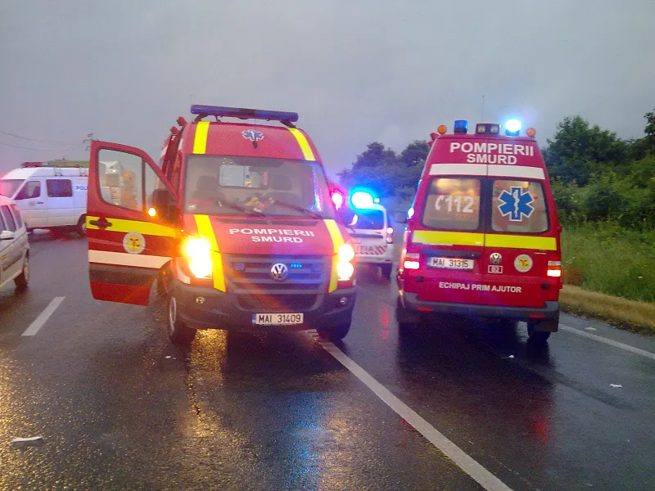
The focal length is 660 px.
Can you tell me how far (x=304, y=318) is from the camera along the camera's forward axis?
6.74 meters

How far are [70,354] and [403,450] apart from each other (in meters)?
4.03

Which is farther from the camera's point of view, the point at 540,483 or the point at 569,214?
the point at 569,214

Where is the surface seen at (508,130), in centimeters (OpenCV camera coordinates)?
(224, -142, 816)

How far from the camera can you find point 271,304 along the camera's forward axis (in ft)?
21.8

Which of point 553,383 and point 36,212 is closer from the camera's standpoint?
point 553,383

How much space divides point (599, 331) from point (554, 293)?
1.86 meters

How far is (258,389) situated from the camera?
5.84m

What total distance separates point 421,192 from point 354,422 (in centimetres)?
349

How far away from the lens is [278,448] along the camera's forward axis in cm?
453

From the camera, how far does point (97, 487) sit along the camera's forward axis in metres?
3.88

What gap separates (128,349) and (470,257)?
3951 millimetres

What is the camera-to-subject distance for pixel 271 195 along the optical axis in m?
7.93

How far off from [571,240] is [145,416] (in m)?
14.2

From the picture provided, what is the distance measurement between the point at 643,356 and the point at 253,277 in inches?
178

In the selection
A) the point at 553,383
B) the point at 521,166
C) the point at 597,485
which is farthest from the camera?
the point at 521,166

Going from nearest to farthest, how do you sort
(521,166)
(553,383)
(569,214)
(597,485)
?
(597,485) → (553,383) → (521,166) → (569,214)

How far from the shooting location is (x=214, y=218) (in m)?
7.22

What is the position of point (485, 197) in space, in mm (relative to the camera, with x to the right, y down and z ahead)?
(1835, -555, 7633)

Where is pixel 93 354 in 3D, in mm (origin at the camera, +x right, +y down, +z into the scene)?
(-2461, 1151, 6938)

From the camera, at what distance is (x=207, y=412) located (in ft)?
17.1

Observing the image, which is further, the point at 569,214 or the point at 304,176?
the point at 569,214

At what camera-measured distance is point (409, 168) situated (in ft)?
174
